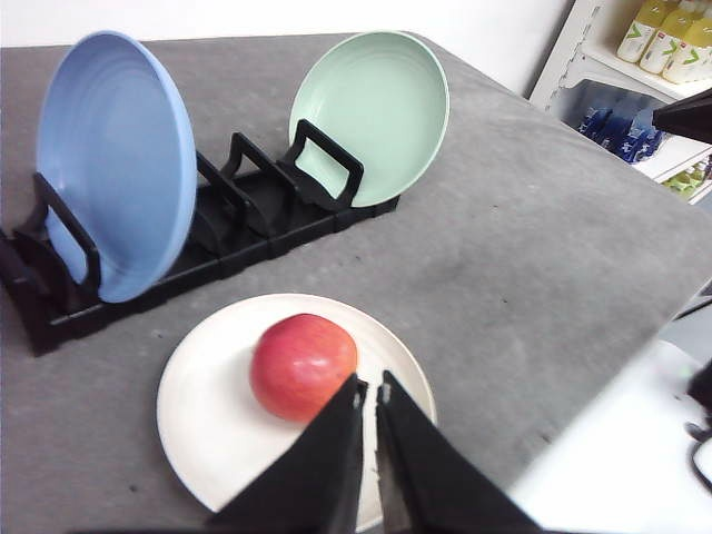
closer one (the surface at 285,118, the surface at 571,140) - The surface at 285,118
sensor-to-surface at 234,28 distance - 93.3 centimetres
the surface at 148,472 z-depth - 34.0 centimetres
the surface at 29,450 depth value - 33.1 centimetres
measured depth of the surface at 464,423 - 43.0 centimetres
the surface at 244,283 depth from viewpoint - 48.1 centimetres
